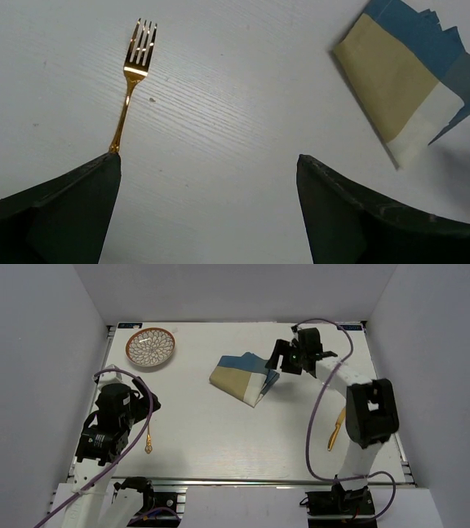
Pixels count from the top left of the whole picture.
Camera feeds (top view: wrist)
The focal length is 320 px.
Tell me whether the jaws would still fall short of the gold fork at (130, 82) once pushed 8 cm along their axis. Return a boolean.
True

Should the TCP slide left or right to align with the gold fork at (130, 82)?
Left

